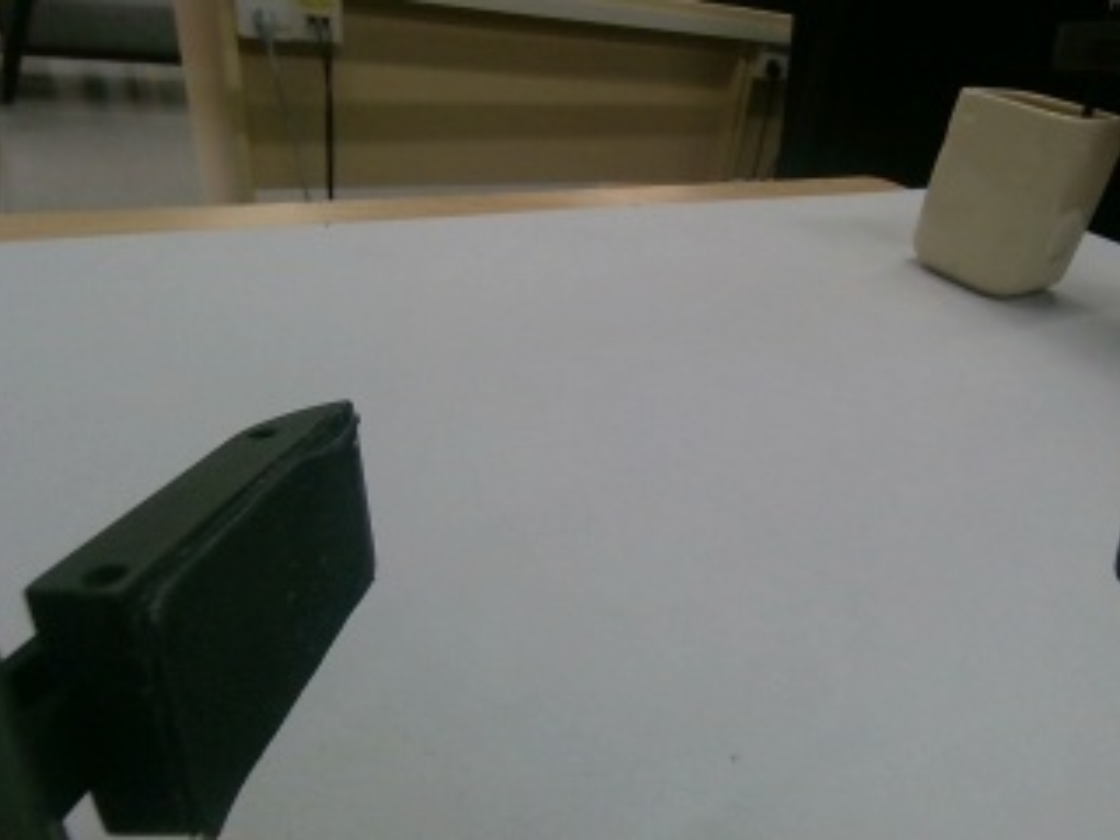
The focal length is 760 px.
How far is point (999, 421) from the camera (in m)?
0.329
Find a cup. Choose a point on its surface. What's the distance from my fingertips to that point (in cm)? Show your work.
Where the fingertips would meet: at (730, 470), depth ≈ 11.4 cm
Cup: at (1027, 155), depth ≈ 42.4 cm
Forward = object depth − fingertip depth = 42.4 − 11.4 = 31.0 cm
Right of the fingertips ≈ 19.3 cm
Down from the fingertips ≈ -15.6 cm
Distance = √(forward² + right² + down²) = √(31.0² + 19.3² + (-15.6)²) = 39.7 cm
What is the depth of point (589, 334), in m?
0.337
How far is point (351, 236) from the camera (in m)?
0.387
